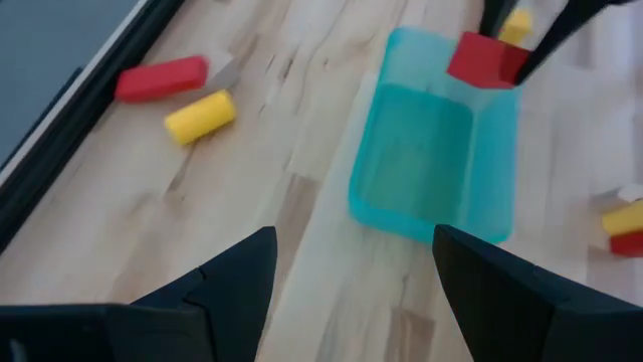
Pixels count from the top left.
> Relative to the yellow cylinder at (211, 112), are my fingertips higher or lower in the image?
lower
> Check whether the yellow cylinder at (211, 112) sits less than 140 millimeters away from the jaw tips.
nope
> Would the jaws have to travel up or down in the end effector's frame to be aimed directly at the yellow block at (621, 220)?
down
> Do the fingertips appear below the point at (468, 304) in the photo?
nope
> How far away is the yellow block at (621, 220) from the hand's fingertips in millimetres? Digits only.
335
